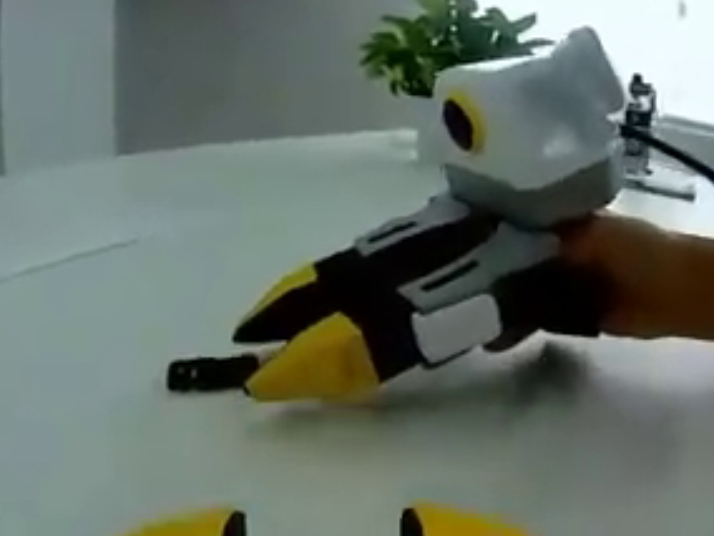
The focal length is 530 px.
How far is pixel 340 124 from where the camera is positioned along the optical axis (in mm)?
2784

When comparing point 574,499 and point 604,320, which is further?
point 604,320

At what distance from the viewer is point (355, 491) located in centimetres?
16.7

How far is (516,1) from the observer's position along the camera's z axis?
2.245 meters

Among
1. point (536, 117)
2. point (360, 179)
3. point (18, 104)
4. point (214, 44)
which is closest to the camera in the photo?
point (536, 117)

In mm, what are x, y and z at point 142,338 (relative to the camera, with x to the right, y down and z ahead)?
(-112, 37, 263)

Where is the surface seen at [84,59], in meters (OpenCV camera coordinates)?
(-1.587, -1.247, 2.685)

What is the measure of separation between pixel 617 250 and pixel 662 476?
0.321 ft

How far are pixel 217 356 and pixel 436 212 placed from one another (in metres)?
0.126

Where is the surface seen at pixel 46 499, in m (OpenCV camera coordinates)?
(-0.099, 0.076, 0.141)

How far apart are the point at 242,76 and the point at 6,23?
1.451 m

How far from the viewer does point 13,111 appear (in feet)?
7.857

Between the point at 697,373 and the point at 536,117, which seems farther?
the point at 697,373

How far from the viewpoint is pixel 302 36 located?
2750 millimetres

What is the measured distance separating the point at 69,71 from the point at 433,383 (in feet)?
10.391

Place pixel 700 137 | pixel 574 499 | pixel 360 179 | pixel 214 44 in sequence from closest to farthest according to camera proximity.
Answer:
pixel 574 499 → pixel 360 179 → pixel 700 137 → pixel 214 44

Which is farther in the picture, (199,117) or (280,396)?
(199,117)

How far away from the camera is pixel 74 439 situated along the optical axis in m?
0.177

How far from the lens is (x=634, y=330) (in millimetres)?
232

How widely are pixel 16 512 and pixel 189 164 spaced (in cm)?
78.1

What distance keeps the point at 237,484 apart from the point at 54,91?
3.132 meters

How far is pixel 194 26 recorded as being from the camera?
3100 mm

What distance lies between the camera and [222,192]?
0.631 meters
